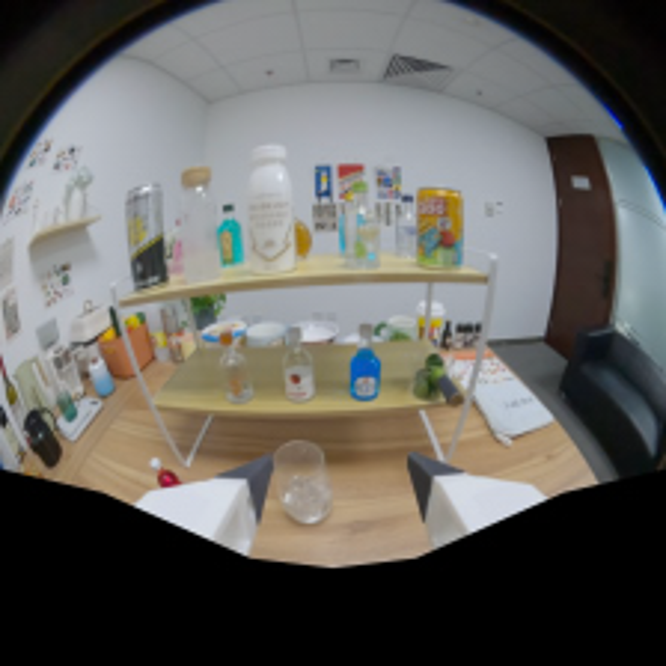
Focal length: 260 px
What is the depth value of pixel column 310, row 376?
roughly 32.8 centimetres
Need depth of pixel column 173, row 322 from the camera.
roughly 72.1 centimetres
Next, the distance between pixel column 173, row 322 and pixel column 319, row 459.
roughly 68.0 centimetres
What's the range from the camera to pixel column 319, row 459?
roughly 29.5 centimetres
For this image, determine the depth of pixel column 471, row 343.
roughly 77.3 centimetres
